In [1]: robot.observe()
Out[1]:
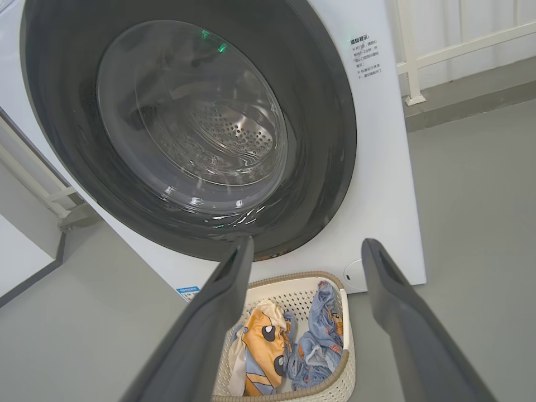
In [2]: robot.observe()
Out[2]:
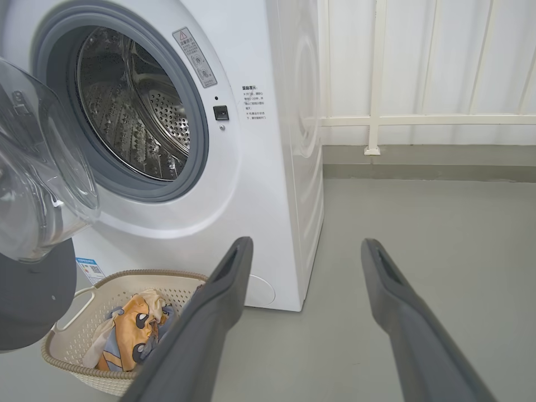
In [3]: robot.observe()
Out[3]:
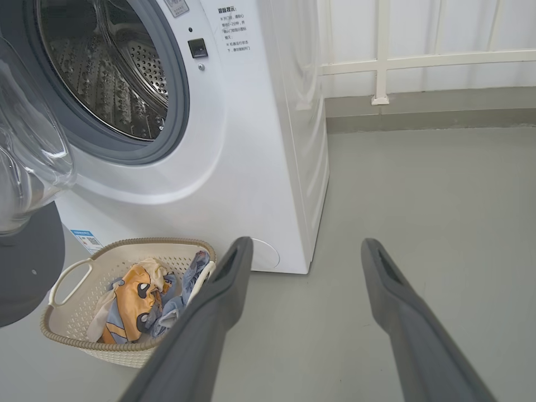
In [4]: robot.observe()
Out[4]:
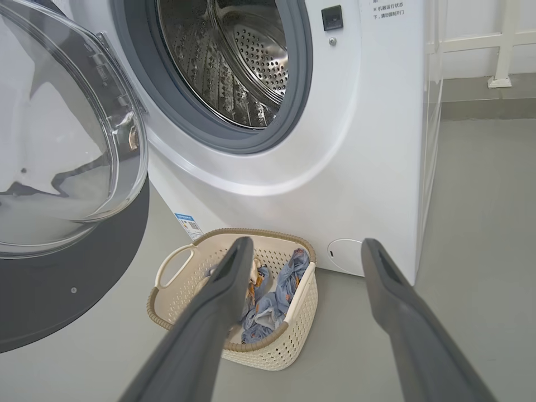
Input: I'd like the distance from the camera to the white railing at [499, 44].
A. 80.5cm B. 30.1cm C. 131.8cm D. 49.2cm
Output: A. 80.5cm
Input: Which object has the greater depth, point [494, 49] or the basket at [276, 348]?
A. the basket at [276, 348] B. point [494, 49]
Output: B. point [494, 49]
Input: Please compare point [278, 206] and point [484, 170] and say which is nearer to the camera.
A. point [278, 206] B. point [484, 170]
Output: A. point [278, 206]
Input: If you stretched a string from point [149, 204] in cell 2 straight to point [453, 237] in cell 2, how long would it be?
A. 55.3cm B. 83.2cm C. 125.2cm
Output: B. 83.2cm
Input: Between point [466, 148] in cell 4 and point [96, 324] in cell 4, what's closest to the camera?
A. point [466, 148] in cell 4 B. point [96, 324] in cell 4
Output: B. point [96, 324] in cell 4
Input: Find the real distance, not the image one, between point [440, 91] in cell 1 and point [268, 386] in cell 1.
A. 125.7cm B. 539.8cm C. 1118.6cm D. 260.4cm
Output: A. 125.7cm
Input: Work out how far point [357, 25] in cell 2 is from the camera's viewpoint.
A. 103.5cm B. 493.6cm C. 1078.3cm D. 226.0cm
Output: A. 103.5cm
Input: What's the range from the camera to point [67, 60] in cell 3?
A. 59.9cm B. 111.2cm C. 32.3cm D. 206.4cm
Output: A. 59.9cm
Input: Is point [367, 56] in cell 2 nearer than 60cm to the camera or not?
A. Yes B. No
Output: B. No
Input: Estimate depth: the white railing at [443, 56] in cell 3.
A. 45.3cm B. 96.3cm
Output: B. 96.3cm
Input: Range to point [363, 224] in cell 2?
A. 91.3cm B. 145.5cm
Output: A. 91.3cm
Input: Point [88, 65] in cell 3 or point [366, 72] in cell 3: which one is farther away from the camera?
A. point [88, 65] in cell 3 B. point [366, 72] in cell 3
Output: B. point [366, 72] in cell 3
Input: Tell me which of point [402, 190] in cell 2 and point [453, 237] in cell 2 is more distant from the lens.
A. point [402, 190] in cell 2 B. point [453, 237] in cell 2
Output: A. point [402, 190] in cell 2
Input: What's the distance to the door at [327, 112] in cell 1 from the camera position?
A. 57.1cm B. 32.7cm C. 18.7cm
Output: B. 32.7cm
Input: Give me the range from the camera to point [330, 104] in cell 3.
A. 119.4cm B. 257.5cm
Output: A. 119.4cm
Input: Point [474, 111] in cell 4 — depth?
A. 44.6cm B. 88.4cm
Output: B. 88.4cm
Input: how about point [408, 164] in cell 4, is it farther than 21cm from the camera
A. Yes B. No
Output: A. Yes
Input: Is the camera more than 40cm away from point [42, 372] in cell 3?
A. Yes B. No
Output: A. Yes
